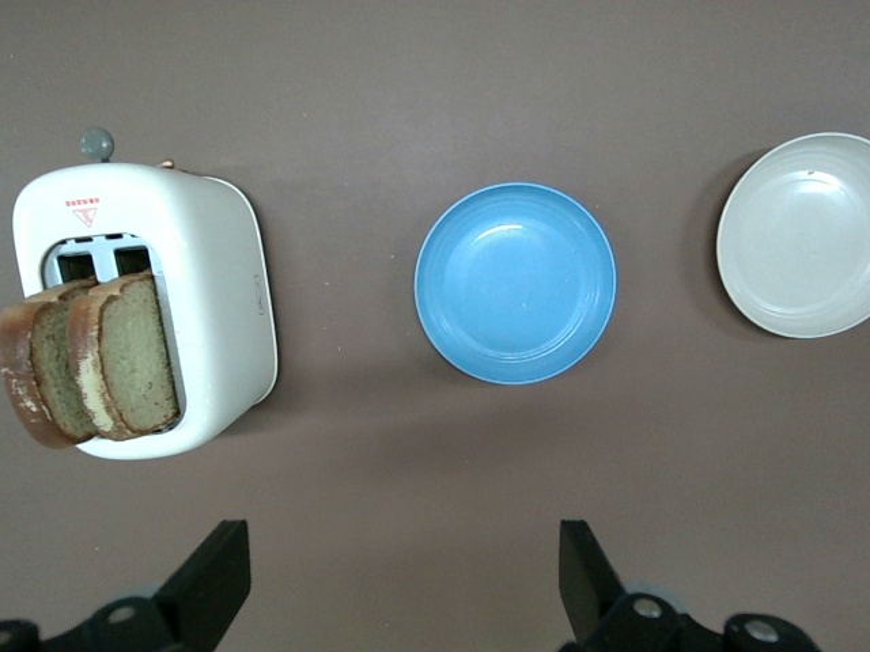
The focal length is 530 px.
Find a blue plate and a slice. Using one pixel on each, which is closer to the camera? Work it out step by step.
Blue plate: pixel (514, 279), depth ≈ 53.3 cm
Slice: pixel (34, 360), depth ≈ 31.8 cm
Compare the depths: 31.8 < 53.3
Closer to the camera: slice
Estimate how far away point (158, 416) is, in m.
0.376
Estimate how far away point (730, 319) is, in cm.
54.5
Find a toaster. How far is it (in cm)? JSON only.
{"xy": [103, 220], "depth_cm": 37.0}
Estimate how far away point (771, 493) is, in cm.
58.1
